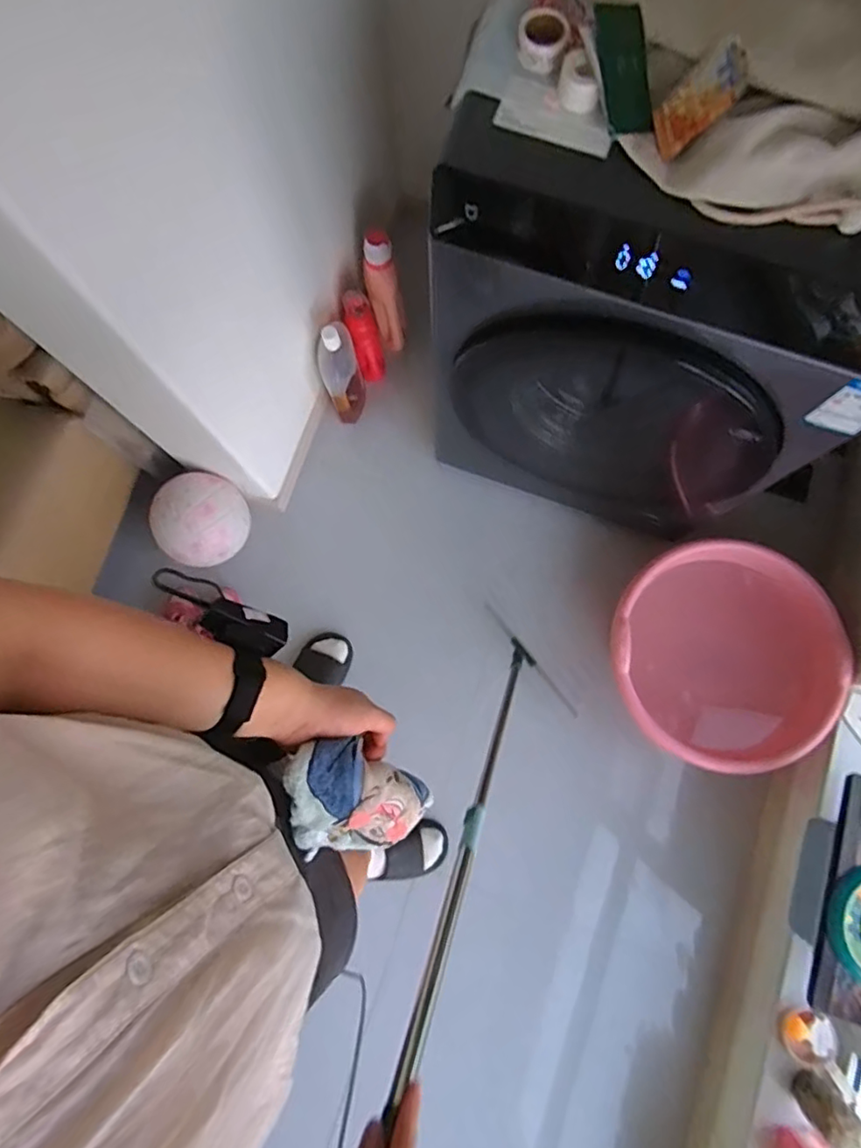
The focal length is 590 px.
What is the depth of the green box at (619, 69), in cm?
61.2
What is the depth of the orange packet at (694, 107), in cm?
58.6
